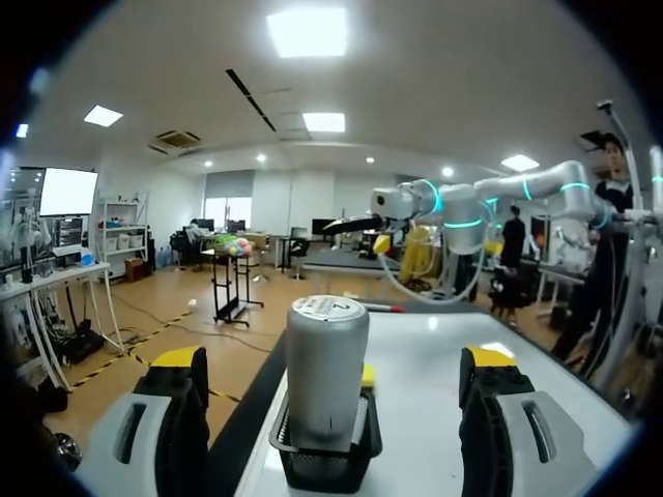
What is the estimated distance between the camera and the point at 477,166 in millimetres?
3581

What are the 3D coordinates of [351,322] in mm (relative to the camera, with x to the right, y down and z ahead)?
(8, 34, 108)

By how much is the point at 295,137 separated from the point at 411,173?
108.69 inches

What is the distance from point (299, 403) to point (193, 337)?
6.894 ft

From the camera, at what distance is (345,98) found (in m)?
2.173

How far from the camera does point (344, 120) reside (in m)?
2.758

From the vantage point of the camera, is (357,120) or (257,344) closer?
(257,344)

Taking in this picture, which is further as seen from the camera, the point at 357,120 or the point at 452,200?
the point at 357,120

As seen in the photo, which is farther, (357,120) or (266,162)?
(266,162)

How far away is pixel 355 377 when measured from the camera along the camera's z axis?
0.364 ft

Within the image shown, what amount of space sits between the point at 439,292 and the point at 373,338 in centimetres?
207.6

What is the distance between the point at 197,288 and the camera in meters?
2.939

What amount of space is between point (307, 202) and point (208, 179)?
268.8 cm

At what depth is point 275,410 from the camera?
0.777ft

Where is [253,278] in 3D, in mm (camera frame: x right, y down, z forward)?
(-1596, 412, 3971)

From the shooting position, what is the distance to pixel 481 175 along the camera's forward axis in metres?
3.790

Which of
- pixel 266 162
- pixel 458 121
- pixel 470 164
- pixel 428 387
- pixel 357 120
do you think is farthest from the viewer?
pixel 266 162

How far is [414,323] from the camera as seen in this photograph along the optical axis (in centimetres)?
56.9

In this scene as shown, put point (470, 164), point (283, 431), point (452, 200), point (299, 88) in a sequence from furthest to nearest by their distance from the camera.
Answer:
1. point (470, 164)
2. point (299, 88)
3. point (452, 200)
4. point (283, 431)

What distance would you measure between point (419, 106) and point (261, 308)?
10.608 feet

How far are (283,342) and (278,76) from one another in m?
2.465

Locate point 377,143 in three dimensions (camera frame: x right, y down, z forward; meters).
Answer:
(0.720, -2.003, 3.472)

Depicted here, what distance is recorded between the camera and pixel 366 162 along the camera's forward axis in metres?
4.365
